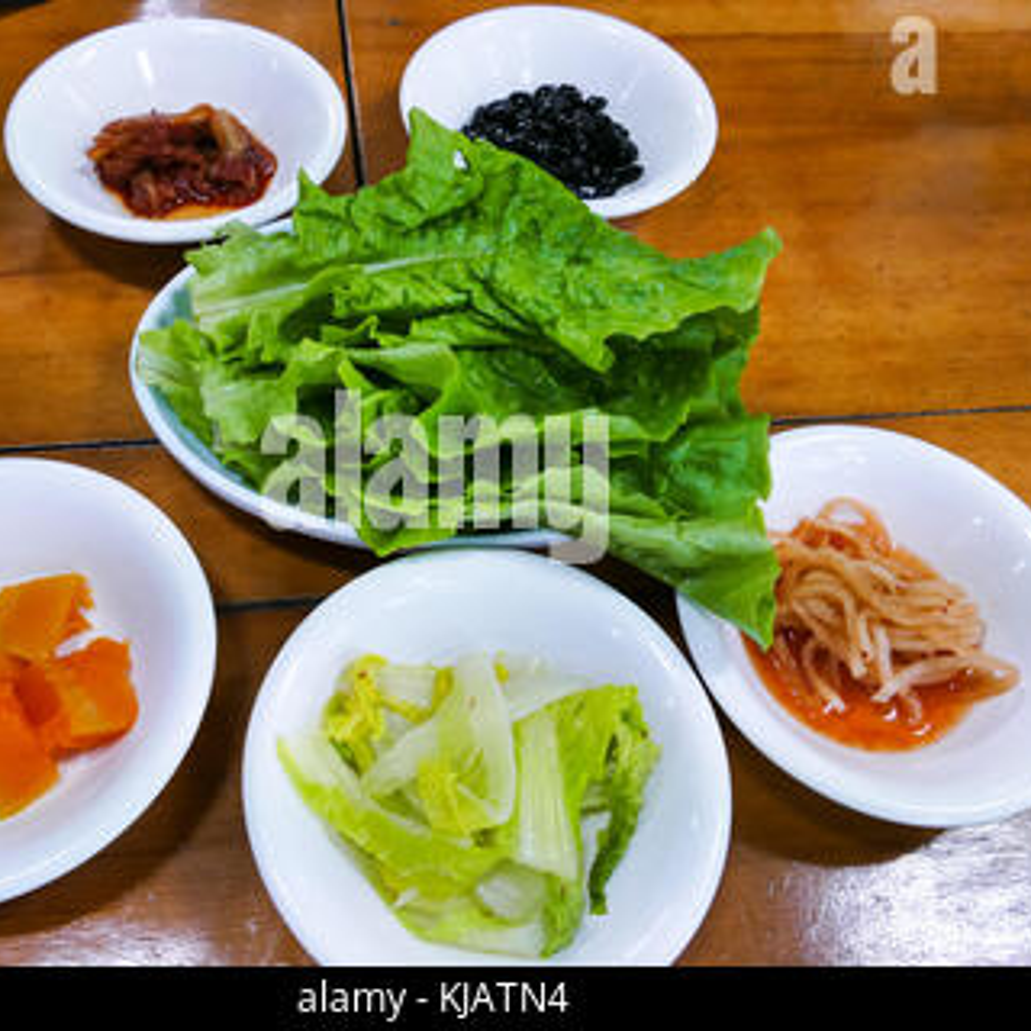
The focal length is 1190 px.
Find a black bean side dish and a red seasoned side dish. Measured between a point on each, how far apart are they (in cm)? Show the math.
Black bean side dish: at (562, 136), depth ≈ 44.4 cm
Red seasoned side dish: at (182, 162), depth ≈ 44.0 cm
Difference across the image ≈ 14.1 cm
Depth difference = 44.4 − 44.0 = 0.4 cm
Distance = √(difference across the image² + depth difference²) = √(14.1² + 0.4²) = 14.1 cm
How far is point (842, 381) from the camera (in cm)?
40.7
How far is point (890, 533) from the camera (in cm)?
35.1
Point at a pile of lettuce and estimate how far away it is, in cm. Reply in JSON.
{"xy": [488, 356], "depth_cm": 32.9}
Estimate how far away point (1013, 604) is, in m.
0.33
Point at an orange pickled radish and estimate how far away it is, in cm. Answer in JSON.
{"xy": [1, 745], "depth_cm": 29.0}
